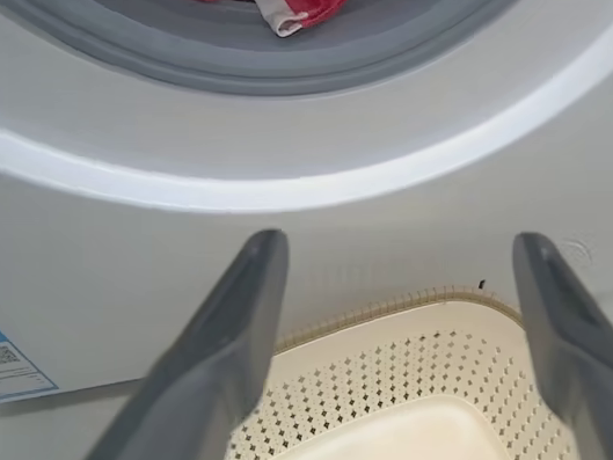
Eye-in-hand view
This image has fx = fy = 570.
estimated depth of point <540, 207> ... 39.5 cm
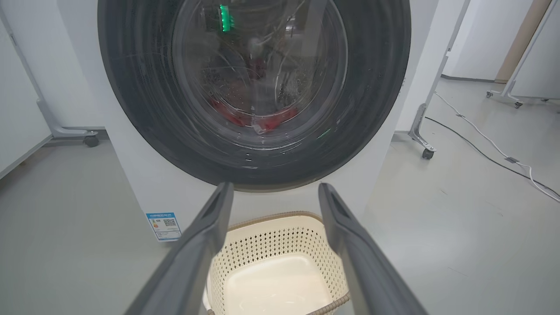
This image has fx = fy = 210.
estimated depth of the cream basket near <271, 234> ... 51.1 cm
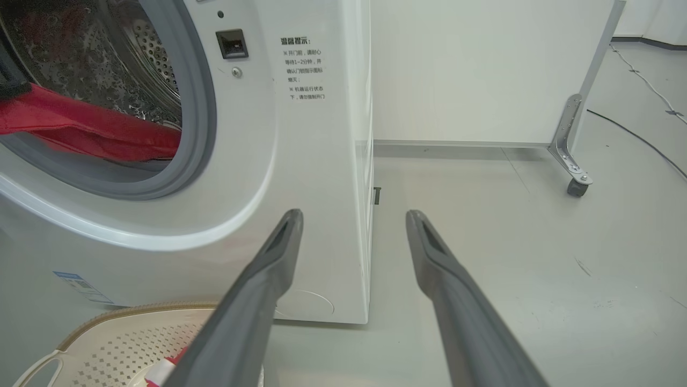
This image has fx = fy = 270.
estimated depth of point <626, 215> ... 61.5 cm
